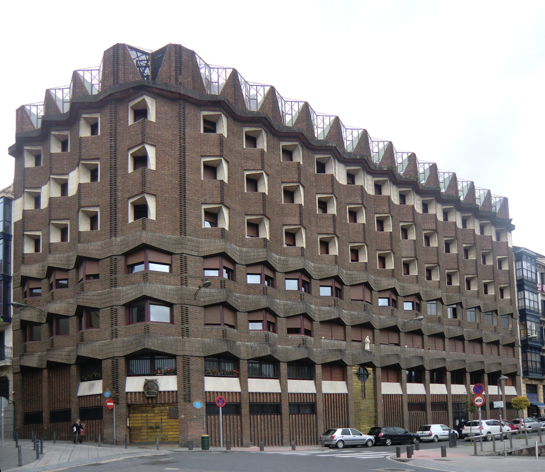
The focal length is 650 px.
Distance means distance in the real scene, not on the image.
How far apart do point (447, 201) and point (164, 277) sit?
3944 centimetres

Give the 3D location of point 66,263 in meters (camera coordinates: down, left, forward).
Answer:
(1.99, 14.91, 47.41)

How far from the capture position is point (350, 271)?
57.3 meters

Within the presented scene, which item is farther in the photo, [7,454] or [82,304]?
[82,304]

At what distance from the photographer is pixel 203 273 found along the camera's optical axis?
45.1 metres

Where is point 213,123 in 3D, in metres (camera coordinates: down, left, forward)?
(-8.51, 4.50, 49.50)

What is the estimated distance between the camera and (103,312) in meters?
43.6

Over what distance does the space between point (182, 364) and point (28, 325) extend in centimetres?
1525

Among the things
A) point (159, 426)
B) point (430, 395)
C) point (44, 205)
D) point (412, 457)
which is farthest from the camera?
point (430, 395)

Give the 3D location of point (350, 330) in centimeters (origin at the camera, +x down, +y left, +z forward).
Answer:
(802, -664, 5566)

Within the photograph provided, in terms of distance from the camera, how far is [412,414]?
60656 mm

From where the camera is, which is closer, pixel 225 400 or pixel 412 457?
pixel 412 457

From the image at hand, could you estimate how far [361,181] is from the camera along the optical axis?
200 ft

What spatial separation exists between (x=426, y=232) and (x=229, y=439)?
35475mm

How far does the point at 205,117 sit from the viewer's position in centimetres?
4869

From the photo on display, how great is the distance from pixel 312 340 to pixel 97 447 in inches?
768

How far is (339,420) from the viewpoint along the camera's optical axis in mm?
52531

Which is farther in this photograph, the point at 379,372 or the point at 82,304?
the point at 379,372

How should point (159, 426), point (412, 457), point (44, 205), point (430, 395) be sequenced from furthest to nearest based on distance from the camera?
point (430, 395)
point (44, 205)
point (159, 426)
point (412, 457)

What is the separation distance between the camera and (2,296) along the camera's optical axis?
174 feet

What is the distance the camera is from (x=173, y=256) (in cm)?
4400

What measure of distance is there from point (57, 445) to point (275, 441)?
49.3 feet

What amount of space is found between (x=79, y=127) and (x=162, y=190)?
8.72 metres
